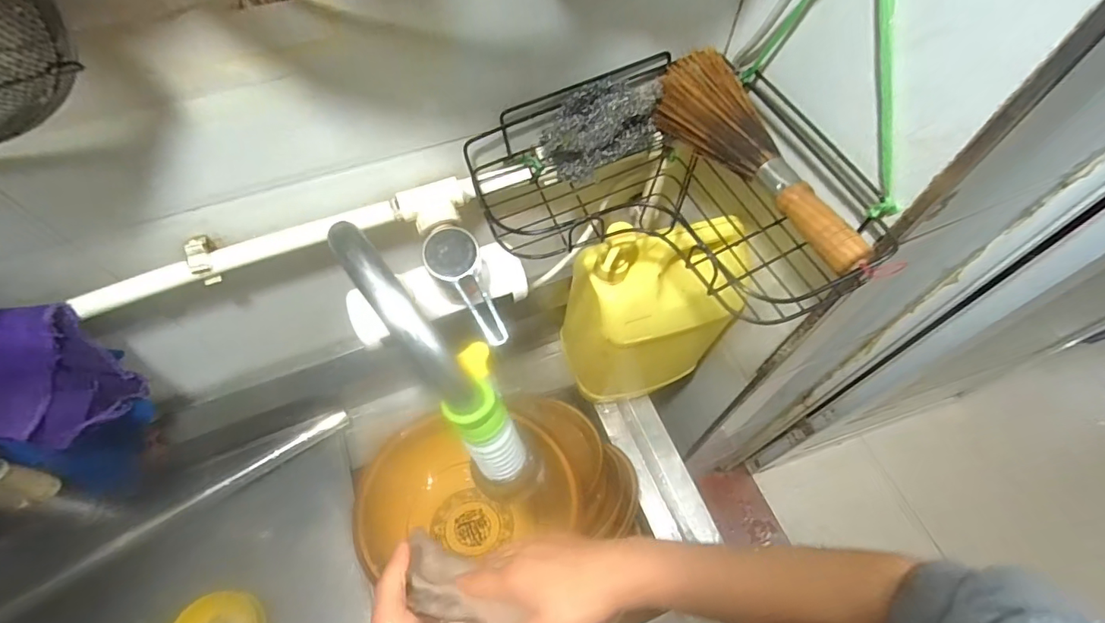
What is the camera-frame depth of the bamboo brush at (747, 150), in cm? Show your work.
Edges: (675, 60), (842, 275)
Real span parallel to the image plane ≈ 23.0 cm
Span in the image = sqrt((842 - 675)^2 + (275 - 60)^2) = 272 px
Focal length ≈ 500 px
Distance from the camera = focal length * real span / span in the image = 500 * 23.0 / 272 = 42.3 cm
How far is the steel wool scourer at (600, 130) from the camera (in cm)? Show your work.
Edges: (539, 153), (661, 92)
Real span parallel to the image plane ≈ 12.6 cm
Span in the image = sqrt((661 - 539)^2 + (153 - 92)^2) = 136 px
Distance from the camera = focal length * real span / span in the image = 500 * 12.6 / 136 = 46.3 cm
